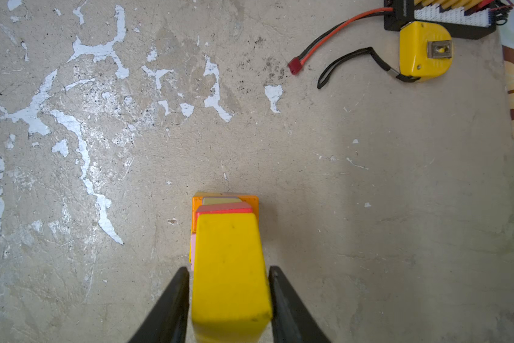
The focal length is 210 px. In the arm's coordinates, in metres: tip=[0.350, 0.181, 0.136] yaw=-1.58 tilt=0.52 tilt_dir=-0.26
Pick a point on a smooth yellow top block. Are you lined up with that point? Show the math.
Smooth yellow top block: pixel (229, 240)
Spot straight below the gripper: (225, 280)
Error right in the picture ≈ 0.001 m
Error up in the picture ≈ 0.018 m
Picture right, in the arm's axes = (cos(yaw), sin(yaw)) = (cos(-1.58), sin(-1.58)) = (-0.009, -1.000)
Picture up, in the arm's axes = (-sin(yaw), cos(yaw)) = (1.000, -0.009)
Move = error right · picture right + error up · picture up = 0.001 · (-0.009, -1.000) + 0.018 · (1.000, -0.009) = (0.018, -0.001) m
Goal = tip + move = (0.350, 0.181) + (0.018, -0.001) = (0.368, 0.180) m
Distance to move = √(0.018² + (-0.001)²) = 0.018 m
Lined up (within 0.02 m)? 0.018 < 0.02, so yes
